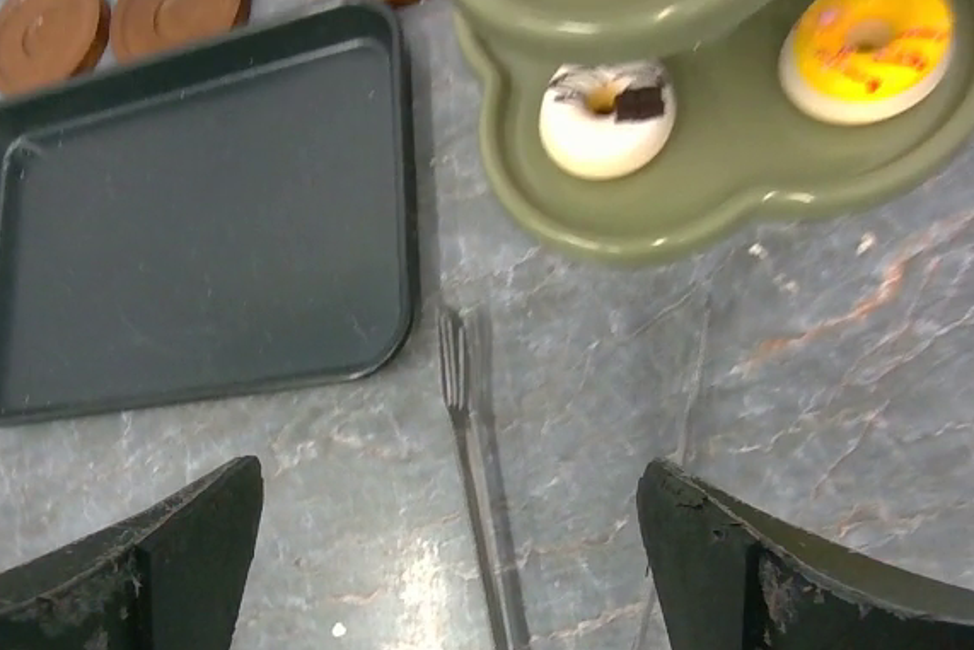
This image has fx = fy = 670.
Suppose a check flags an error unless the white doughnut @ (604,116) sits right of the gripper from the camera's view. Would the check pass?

Yes

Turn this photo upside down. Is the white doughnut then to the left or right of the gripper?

Left

